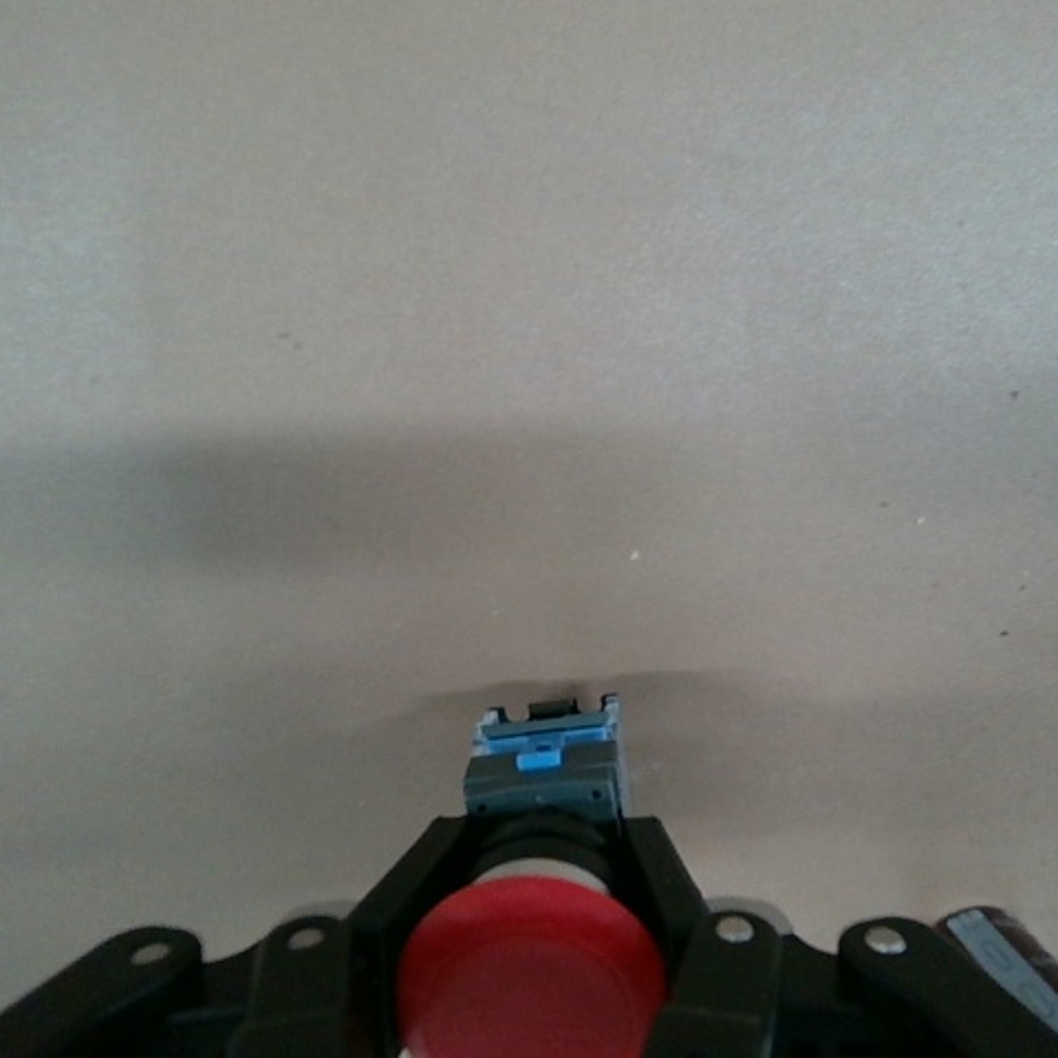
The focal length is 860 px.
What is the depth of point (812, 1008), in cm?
10.5
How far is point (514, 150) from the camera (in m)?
0.181
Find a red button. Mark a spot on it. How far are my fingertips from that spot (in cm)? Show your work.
Where the fingertips would meet: pixel (548, 861), depth ≈ 16.4 cm
Red button: pixel (523, 968), depth ≈ 11.3 cm
Ahead = object depth - fingertip depth = 11.3 - 16.4 = -5.1 cm
Right of the fingertips ≈ 0.0 cm
Down from the fingertips ≈ -0.5 cm
Total distance = √(ahead² + right² + down²) = √((-5.1)² + 0.0² + (-0.5)²) = 5.1 cm
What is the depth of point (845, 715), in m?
0.209
